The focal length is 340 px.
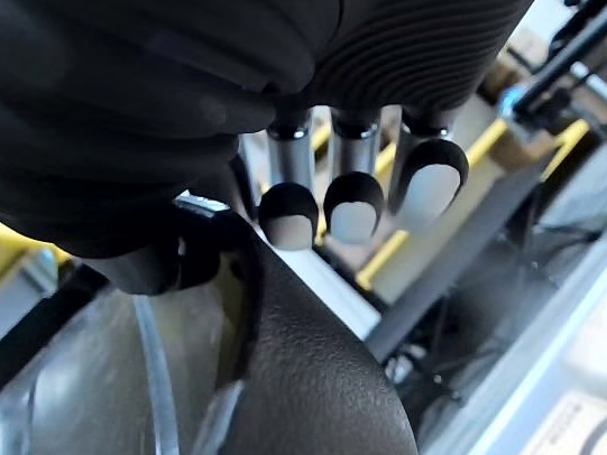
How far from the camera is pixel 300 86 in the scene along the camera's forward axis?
0.066m

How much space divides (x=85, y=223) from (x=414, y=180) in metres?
0.089

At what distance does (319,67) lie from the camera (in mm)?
68

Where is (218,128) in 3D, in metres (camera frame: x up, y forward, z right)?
(0.018, 0.061, -0.015)

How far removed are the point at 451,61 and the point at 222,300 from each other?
0.070 metres

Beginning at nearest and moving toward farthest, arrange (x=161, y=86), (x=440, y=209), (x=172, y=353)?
(x=161, y=86) < (x=172, y=353) < (x=440, y=209)

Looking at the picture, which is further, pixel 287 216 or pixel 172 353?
pixel 287 216

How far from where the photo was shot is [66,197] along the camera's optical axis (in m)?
0.062

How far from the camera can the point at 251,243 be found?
0.084 meters

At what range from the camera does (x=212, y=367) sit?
0.070 meters

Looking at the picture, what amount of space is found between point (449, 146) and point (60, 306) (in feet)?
0.532

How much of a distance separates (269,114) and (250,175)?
0.056m

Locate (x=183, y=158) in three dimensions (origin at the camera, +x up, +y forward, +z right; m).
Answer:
(0.013, 0.064, -0.022)

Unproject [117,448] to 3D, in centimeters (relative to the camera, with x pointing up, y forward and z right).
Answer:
(-5.2, 7.8, -4.4)

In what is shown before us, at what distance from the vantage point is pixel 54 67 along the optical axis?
1.72 inches

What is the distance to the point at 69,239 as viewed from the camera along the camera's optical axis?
0.236 feet

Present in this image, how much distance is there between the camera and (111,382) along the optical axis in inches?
3.59

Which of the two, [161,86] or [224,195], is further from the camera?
[224,195]

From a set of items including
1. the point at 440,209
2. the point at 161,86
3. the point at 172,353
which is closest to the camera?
the point at 161,86

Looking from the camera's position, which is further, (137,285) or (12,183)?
(137,285)

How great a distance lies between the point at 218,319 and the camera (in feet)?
0.247

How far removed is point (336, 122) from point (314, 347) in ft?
0.269
